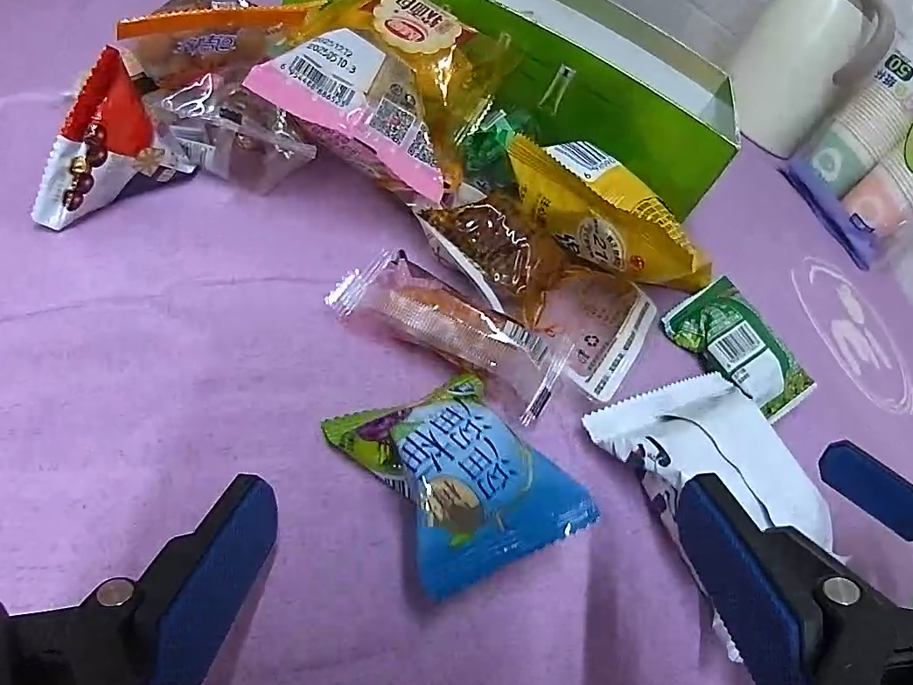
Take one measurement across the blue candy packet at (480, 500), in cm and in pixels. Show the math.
Actual span ~ 4.7 cm
Endpoints: (416, 403), (517, 557)
Span in the image = sqrt((517 - 416)**2 + (557 - 403)**2) = 184 px
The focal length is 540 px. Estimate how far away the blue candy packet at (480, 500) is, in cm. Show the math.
Distance = focal length * actual span / span in the image = 540 * 4.7 / 184 = 13.8 cm
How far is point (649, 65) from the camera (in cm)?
40.1
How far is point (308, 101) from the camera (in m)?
0.16
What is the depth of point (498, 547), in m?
0.12
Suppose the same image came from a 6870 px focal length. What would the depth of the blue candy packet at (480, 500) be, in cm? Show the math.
Distance = focal length * actual span / span in the image = 6870 * 4.7 / 184 = 175.5 cm
